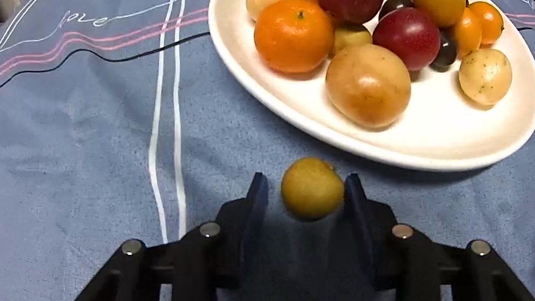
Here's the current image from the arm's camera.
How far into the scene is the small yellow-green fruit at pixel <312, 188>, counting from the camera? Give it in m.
0.108 m
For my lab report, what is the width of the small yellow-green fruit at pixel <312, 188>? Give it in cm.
2.7 cm
